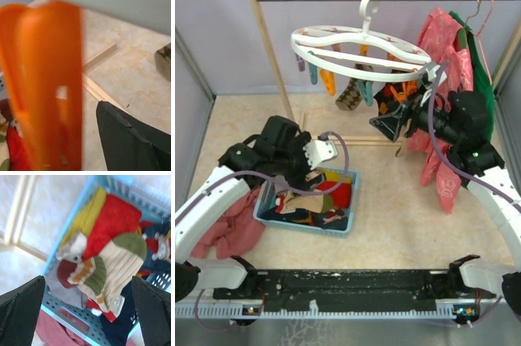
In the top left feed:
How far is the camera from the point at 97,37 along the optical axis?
0.712 metres

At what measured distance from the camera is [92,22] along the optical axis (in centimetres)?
75.3

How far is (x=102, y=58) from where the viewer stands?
2.169ft

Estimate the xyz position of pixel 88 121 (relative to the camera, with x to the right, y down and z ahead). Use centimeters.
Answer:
(0.4, 7.8, 56.2)

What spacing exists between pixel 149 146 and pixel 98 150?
1.470 ft

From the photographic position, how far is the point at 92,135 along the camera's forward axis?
542 mm

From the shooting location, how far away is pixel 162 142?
3.56 inches

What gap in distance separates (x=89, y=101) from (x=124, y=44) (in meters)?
0.196

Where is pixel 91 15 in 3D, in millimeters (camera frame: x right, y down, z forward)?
(17, -213, 770)

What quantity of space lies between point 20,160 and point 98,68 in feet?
0.997

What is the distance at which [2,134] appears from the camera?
466 millimetres

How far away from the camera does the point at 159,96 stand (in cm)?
58.2

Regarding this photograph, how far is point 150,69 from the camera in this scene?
0.628 m

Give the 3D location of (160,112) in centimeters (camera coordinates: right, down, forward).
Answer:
(15.3, 5.4, 55.9)

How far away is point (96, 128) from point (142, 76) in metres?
0.173

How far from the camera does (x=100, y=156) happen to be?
515 mm

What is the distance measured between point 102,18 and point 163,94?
0.303m
